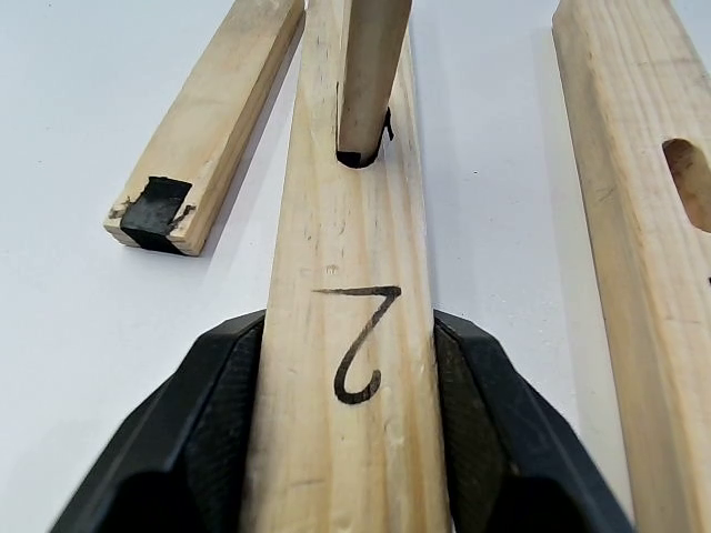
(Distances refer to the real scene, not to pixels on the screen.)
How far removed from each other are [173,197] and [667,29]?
0.209 m

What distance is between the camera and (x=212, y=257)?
4.58 inches

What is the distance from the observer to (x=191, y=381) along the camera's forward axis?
2.45 inches

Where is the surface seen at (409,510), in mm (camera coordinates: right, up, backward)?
(11, -44, -68)

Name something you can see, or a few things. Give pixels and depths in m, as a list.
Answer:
- leg (347, 221): 0.096 m

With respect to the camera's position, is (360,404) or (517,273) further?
(517,273)

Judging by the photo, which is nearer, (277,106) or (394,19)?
(394,19)

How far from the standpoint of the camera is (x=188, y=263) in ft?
0.378

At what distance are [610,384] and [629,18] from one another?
155mm

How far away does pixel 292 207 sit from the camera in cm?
9.8

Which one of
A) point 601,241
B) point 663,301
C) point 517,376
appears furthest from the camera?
point 601,241

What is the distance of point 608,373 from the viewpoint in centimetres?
10.0

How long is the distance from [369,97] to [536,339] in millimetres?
85

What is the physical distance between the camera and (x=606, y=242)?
108 millimetres

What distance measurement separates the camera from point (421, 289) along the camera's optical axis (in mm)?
89

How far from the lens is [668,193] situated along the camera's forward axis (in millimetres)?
100

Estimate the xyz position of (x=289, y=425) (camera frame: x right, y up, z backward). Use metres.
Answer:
(-0.015, -0.030, -0.075)

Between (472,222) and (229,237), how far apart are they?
3.44 inches
